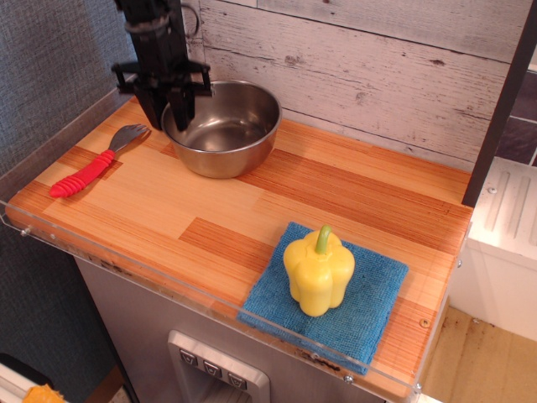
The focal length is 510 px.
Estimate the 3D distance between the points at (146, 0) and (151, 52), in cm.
4.6
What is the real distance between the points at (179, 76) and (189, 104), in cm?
3.5
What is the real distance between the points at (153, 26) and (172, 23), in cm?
3.5
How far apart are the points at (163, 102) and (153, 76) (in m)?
0.050
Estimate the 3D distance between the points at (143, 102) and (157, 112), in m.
0.020
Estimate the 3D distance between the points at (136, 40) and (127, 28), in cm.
1.5
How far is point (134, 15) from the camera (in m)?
0.439
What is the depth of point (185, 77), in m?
0.484
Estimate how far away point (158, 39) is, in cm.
45.1
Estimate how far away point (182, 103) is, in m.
0.485
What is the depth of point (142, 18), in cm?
44.2
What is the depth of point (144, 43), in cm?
45.6
